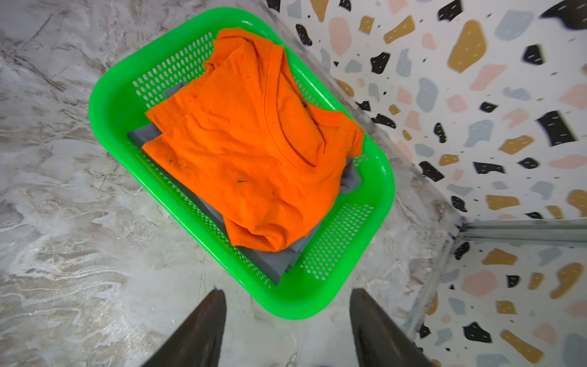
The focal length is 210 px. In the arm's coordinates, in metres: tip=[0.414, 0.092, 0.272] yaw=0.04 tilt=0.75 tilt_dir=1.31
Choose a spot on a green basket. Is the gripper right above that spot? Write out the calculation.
Green basket: at (129, 89)
Where the gripper would land: (252, 260)
Gap right in the image: about -0.162 m
Gap up in the image: about 0.192 m
Image right, in the arm's axes = (cos(yaw), sin(yaw)) = (cos(0.04), sin(0.04)) = (0.999, 0.040)
Image up, in the arm's axes = (-sin(yaw), cos(yaw)) = (-0.040, 0.999)
Move = gap right * image right + gap up * image up = -0.162 * (0.999, 0.040) + 0.192 * (-0.040, 0.999) = (-0.170, 0.185) m
Goal = tip + move = (0.414, 0.092) + (-0.170, 0.185) = (0.244, 0.277) m
Distance to move = sqrt((-0.170)^2 + 0.185^2) = 0.251 m
Lined up (within 0.02 m)? 0.251 >= 0.02, so no
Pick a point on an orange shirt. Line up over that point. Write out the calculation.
Orange shirt: at (253, 148)
Where the gripper would land: (252, 260)
Gap right in the image: about -0.005 m
Gap up in the image: about 0.144 m
Image right, in the arm's axes = (cos(yaw), sin(yaw)) = (cos(0.04), sin(0.04)) = (0.999, 0.040)
Image up, in the arm's axes = (-sin(yaw), cos(yaw)) = (-0.040, 0.999)
Move = gap right * image right + gap up * image up = -0.005 * (0.999, 0.040) + 0.144 * (-0.040, 0.999) = (-0.011, 0.144) m
Goal = tip + move = (0.414, 0.092) + (-0.011, 0.144) = (0.403, 0.236) m
Distance to move = sqrt((-0.011)^2 + 0.144^2) = 0.144 m
Already lined up (within 0.02 m)? 0.144 >= 0.02, so no
